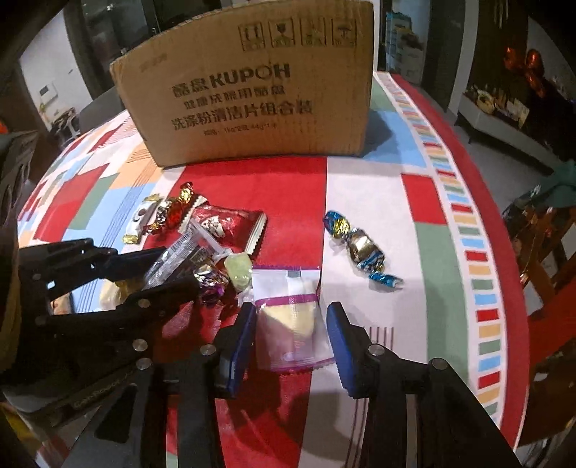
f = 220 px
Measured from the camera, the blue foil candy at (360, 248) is 0.131 m away.
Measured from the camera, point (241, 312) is 0.108 m away.
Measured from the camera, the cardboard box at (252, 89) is 0.144 m away.
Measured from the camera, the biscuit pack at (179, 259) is 0.135 m away.
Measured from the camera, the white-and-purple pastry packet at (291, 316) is 0.118 m away.
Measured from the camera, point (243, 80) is 0.136 m away.
